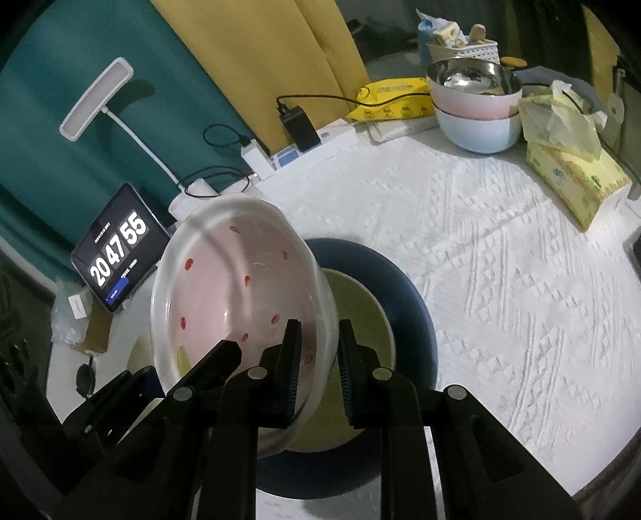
Need depth of the yellow-green dish @ (x=360, y=316) from the camera. Round it. Write numbers in words. Fourteen centimetres.
Quick sanity check: the spot at pixel (x=248, y=213) more than 30 centimetres out from the camera? Yes or no? No.
Which is closer to the camera if you compare the spot at pixel (x=242, y=278) and the white cloth @ (x=500, y=260)? The spot at pixel (x=242, y=278).
Measure the straight-line distance from the blue plate @ (x=404, y=288) to the white cloth @ (x=500, y=260). Round it. Write numbers in words. Thirteen centimetres.
What's the front-to-back distance from the spot at pixel (x=236, y=274) to the spot at pixel (x=499, y=143), relative to the camera? Round it. Write numbers in words. Five centimetres.
How far off is the spot at pixel (x=248, y=213) from the pink bowl @ (x=236, y=304)? Round it. Write numbers in words. Six centimetres.
depth of the pink bowl @ (x=236, y=304)
Round it. Write numbers in words. Fifteen centimetres.
